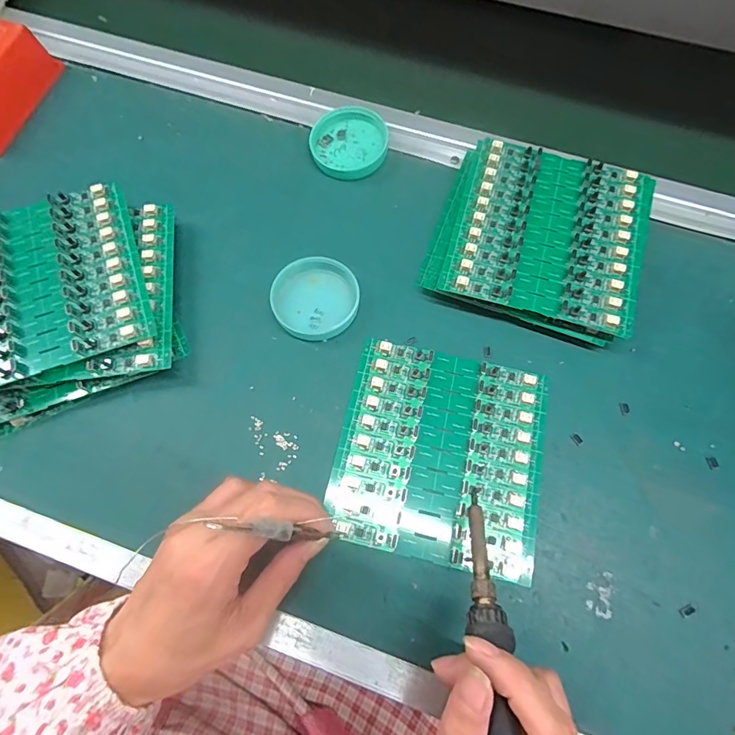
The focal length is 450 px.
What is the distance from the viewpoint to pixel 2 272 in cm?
31.1

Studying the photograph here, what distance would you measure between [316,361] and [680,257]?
0.983 ft

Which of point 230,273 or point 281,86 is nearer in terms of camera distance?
point 230,273

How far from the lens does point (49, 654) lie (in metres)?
0.23

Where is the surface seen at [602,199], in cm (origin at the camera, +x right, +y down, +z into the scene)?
(17.9, -12.8, 33.9)

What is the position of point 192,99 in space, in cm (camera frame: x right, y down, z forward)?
(-16.2, -24.8, 41.3)

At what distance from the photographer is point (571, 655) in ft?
0.85

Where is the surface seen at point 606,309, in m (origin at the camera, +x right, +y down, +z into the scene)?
(0.166, -0.040, 0.309)

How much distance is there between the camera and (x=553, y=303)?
1.027ft

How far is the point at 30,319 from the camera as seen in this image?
0.30m

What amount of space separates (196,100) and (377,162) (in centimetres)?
18.2

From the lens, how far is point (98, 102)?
415mm

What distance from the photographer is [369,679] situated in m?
0.25

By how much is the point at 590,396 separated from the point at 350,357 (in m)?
0.17

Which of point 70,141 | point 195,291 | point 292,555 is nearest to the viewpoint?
point 292,555

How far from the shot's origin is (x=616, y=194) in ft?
1.12

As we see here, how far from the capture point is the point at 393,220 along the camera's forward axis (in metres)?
0.37

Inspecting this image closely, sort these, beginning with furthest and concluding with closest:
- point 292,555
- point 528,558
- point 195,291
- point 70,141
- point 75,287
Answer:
1. point 70,141
2. point 195,291
3. point 75,287
4. point 528,558
5. point 292,555

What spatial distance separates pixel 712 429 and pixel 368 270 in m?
0.27

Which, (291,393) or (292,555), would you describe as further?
(291,393)

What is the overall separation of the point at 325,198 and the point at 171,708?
16.79 inches

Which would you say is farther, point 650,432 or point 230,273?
point 230,273

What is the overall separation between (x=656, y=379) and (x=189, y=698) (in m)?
0.45
